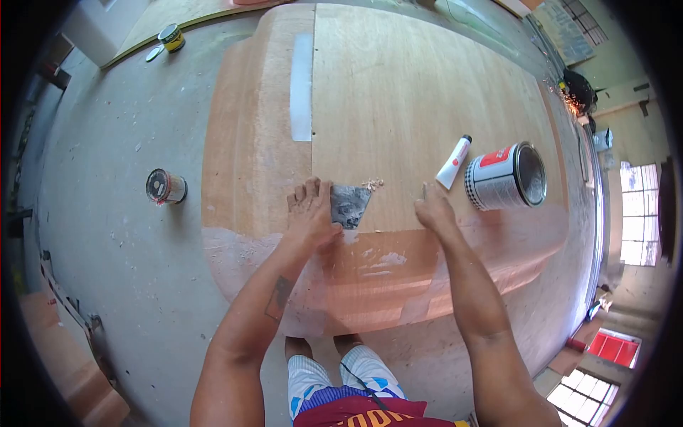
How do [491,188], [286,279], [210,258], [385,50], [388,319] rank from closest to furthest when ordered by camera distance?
[286,279] → [491,188] → [385,50] → [210,258] → [388,319]

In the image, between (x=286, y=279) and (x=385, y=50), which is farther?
(x=385, y=50)

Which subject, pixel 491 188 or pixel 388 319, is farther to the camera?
pixel 388 319

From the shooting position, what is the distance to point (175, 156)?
37.54 inches

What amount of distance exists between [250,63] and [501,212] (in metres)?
0.94

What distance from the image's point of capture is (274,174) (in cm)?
47.4

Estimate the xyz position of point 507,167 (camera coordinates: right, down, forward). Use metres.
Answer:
(0.377, -0.098, 0.388)

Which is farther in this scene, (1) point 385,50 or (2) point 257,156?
(1) point 385,50

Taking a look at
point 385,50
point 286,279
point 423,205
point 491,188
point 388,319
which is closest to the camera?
point 286,279

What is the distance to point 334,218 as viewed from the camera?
487 millimetres

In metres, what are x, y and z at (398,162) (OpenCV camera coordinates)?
(0.138, -0.121, 0.525)

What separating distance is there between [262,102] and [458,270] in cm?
57.1

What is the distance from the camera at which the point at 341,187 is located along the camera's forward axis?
49.8 centimetres

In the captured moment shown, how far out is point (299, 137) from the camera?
0.49 metres

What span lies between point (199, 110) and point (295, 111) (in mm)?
964

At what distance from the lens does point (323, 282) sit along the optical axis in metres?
0.48

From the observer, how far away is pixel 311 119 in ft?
1.62

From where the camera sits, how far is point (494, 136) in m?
0.60

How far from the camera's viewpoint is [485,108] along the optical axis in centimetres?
58.8

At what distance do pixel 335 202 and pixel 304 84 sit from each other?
1.038ft

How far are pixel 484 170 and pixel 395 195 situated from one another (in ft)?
0.83

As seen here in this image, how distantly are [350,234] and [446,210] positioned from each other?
22.0 centimetres

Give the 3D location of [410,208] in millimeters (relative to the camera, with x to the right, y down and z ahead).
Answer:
(165, -4, 520)
